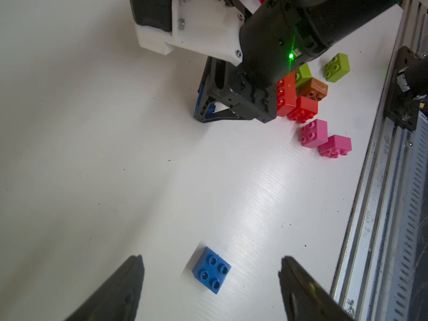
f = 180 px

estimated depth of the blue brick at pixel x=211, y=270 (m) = 0.21
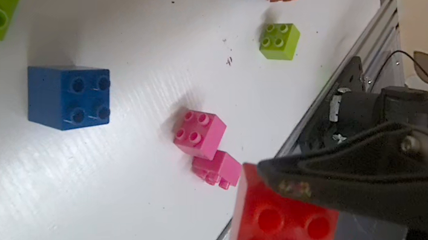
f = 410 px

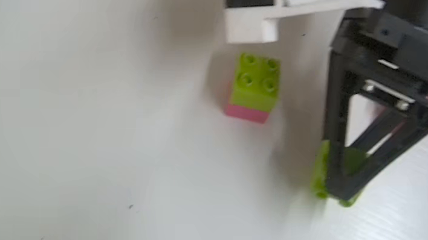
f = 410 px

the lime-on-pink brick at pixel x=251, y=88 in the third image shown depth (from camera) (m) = 0.28
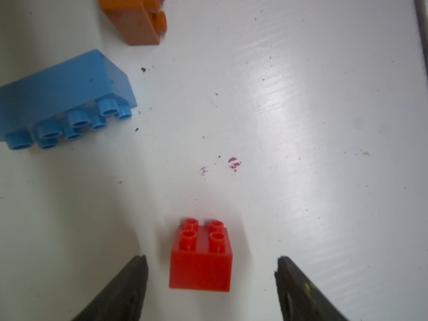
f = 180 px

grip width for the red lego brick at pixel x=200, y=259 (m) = 0.03
